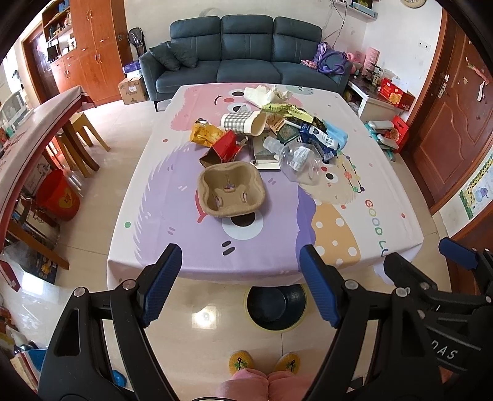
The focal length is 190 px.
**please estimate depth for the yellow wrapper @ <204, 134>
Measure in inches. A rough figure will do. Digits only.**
16

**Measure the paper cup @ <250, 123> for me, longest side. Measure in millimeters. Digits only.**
100

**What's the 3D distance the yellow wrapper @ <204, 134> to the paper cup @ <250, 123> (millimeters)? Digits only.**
110

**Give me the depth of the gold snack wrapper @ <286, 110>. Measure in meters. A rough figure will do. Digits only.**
0.38

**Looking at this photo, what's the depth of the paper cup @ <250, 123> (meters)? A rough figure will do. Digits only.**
0.36

